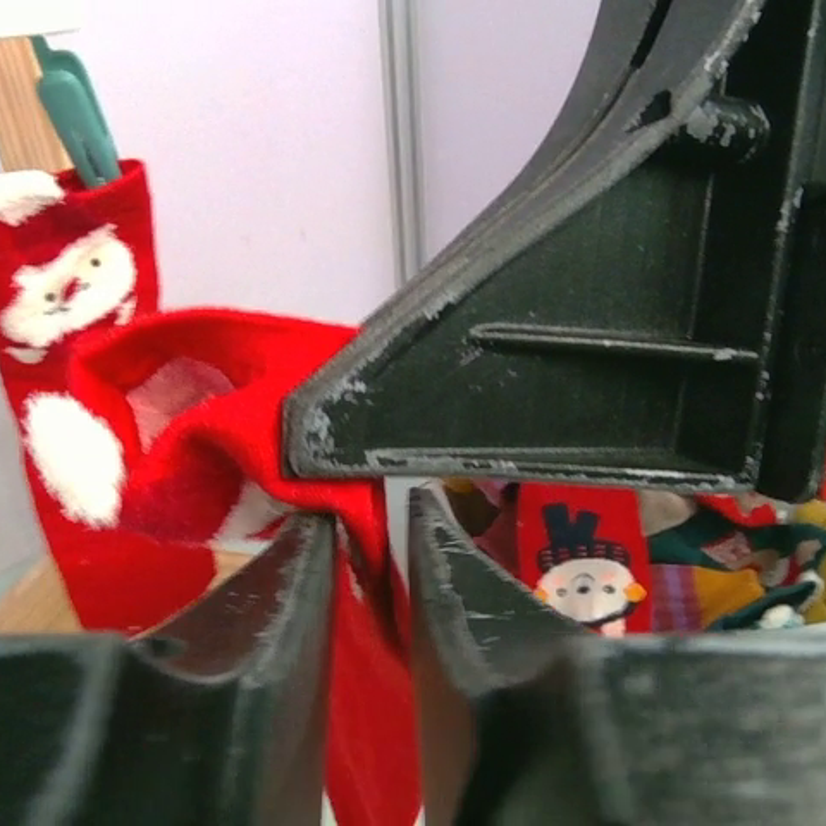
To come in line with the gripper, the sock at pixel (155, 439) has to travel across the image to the right.
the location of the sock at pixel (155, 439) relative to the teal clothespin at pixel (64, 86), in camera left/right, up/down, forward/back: 7.1 centimeters to the right, 11.6 centimeters down and 13.0 centimeters back
